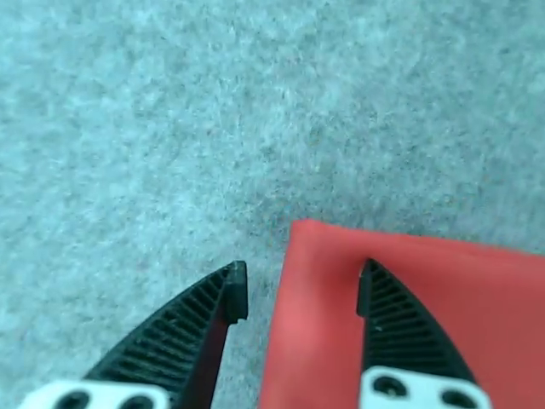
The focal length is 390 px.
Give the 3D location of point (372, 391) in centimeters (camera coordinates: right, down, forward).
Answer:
(2.0, 3.5, 7.3)

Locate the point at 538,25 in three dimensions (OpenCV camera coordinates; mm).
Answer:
(90, -57, 125)

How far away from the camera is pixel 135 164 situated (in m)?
0.131

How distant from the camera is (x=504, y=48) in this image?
12.6 cm

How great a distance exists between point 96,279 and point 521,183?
0.507 feet

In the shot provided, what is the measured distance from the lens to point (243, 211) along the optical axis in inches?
5.34

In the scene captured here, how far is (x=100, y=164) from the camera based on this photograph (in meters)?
0.131

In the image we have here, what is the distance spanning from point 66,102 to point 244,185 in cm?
6.4

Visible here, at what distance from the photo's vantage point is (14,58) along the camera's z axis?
12.3 centimetres

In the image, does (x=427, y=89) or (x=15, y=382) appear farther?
(x=15, y=382)

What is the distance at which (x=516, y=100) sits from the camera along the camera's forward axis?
130 millimetres

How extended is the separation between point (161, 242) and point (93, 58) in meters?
0.064

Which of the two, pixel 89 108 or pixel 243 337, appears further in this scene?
pixel 243 337

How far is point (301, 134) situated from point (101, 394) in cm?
9.3

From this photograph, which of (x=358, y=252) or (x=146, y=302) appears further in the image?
(x=146, y=302)

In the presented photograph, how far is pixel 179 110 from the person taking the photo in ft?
0.418

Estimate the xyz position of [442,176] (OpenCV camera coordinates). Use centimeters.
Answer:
(6.2, -0.9, 13.5)

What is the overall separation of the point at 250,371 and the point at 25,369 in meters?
0.086

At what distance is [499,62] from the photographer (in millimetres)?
127

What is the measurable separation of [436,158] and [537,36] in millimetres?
50

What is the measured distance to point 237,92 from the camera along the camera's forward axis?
4.99 inches
